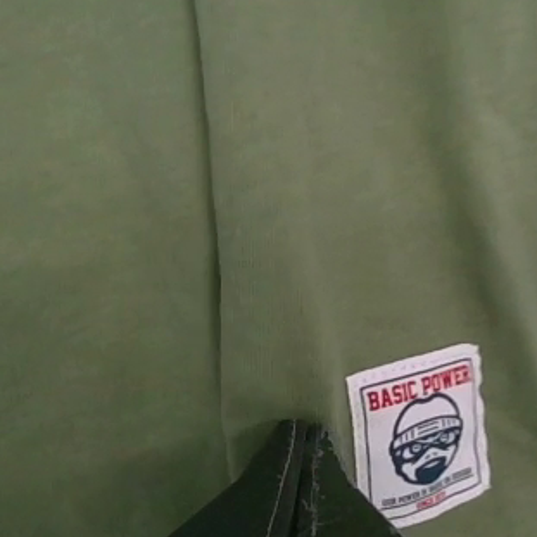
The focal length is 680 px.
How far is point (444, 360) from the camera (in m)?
0.172
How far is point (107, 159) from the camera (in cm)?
14.3
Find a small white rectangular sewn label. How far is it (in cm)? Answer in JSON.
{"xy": [418, 408], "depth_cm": 17.2}
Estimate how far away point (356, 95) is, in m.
0.157
